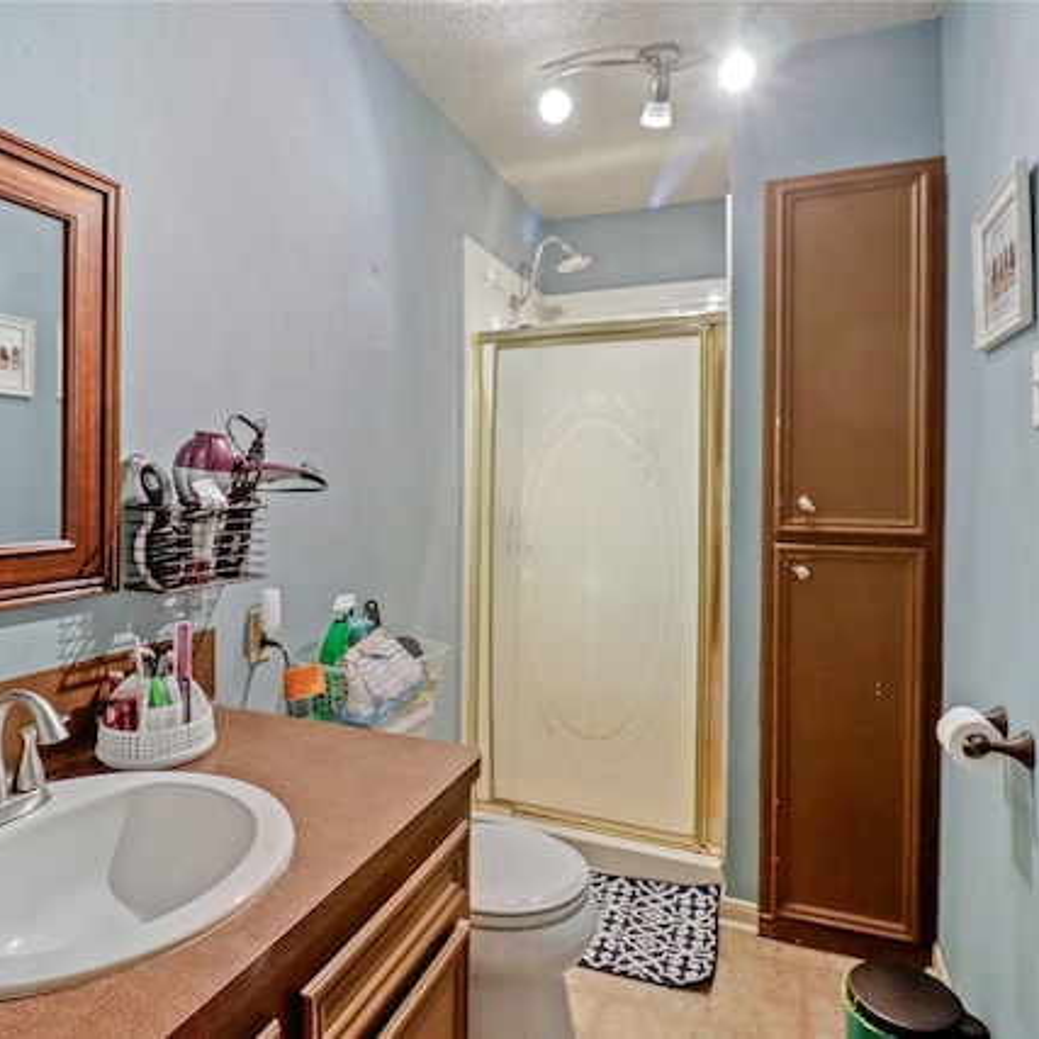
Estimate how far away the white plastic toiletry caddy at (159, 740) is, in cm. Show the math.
Endpoints: (96, 758), (212, 706)
Physical size ~ 18.5 cm
Size in the image = sqrt((212 - 96)**2 + (758 - 706)**2) = 127 px
Focal length ~ 780 px
Depth = focal length * physical size / size in the image = 780 * 18.5 / 127 = 113.6 cm
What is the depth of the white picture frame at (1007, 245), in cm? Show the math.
Endpoints: (1009, 168), (1013, 337)
Physical size ~ 29.8 cm
Size in the image = sqrt((1013 - 1009)**2 + (337 - 168)**2) = 169 px
Depth = focal length * physical size / size in the image = 780 * 29.8 / 169 = 137.5 cm
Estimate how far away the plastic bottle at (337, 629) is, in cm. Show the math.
Endpoints: (352, 593), (329, 666)
Physical size ~ 17.6 cm
Size in the image = sqrt((352 - 329)**2 + (666 - 593)**2) = 77 px
Depth = focal length * physical size / size in the image = 780 * 17.6 / 77 = 178.3 cm
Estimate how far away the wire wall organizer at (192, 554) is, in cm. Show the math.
Endpoints: (121, 553), (263, 553)
Physical size ~ 23.5 cm
Size in the image = 263 - 121 = 142 px
Depth = focal length * physical size / size in the image = 780 * 23.5 / 142 = 129.1 cm
